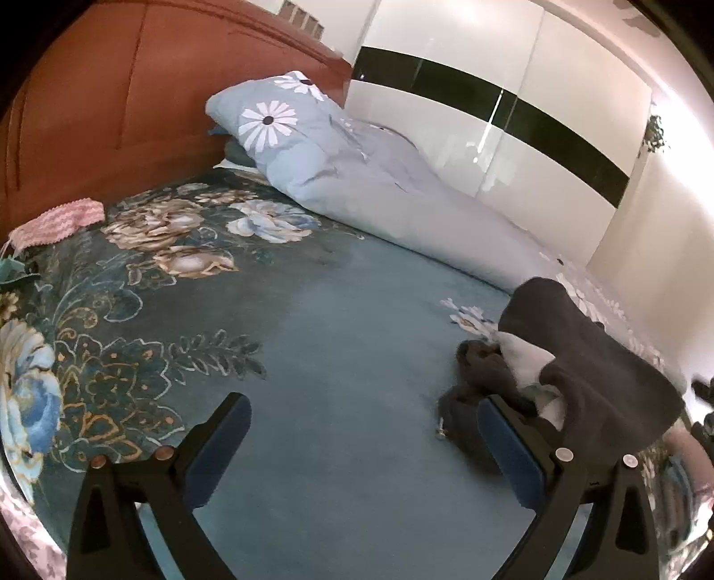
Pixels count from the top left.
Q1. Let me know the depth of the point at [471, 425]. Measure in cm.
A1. 23.2 cm.

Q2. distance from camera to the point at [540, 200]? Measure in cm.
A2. 136.1 cm.

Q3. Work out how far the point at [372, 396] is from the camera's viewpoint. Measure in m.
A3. 0.258 m.

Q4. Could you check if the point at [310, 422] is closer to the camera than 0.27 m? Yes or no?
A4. Yes.

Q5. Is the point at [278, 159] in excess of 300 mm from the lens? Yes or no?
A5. Yes.

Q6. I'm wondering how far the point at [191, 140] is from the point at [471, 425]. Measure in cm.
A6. 86.1 cm.

